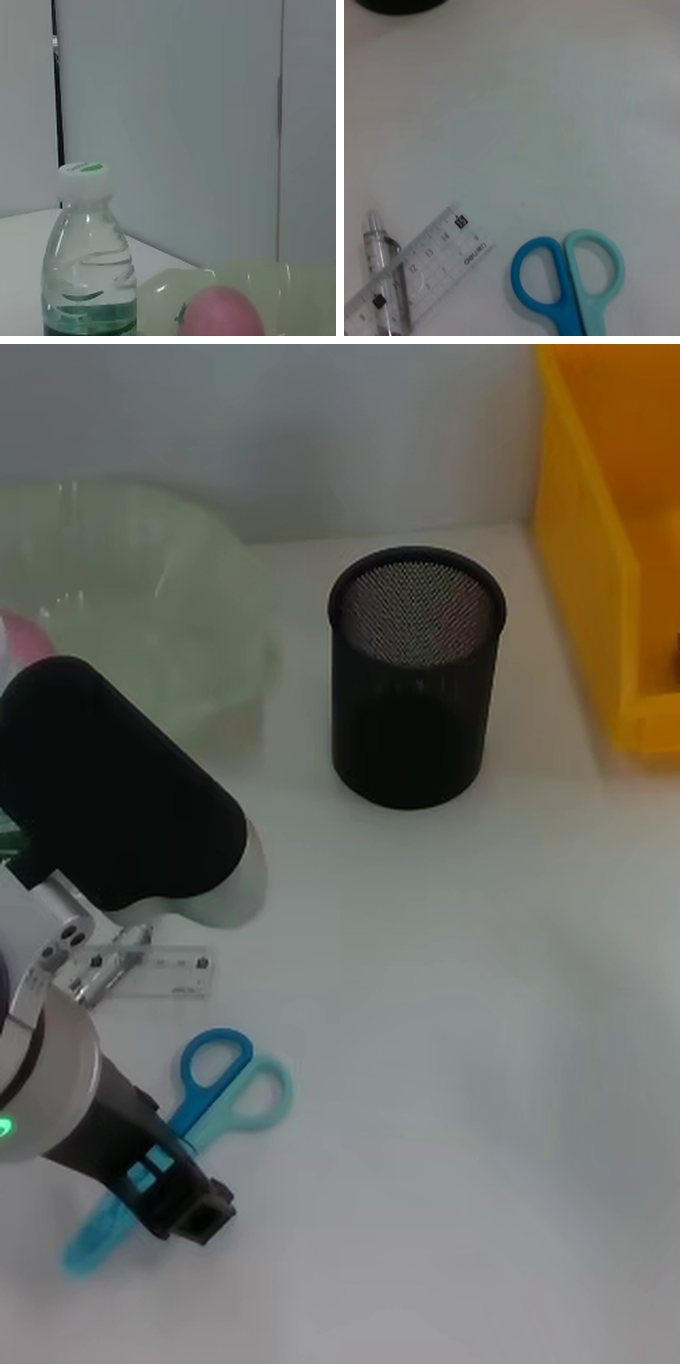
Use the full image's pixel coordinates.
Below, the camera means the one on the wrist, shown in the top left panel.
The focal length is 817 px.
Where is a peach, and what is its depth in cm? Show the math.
Pixel: (220, 331)
Edge pixels: (178, 331), (262, 324)
Apparent size = sqrt((262 - 178)^2 + (331 - 324)^2) = 84 px
Real size ≈ 6.1 cm
Depth = focal length * real size / apparent size = 817 * 6.1 / 84 = 59.3 cm
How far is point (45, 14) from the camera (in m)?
0.994
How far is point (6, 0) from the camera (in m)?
0.968
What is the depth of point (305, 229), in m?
0.693
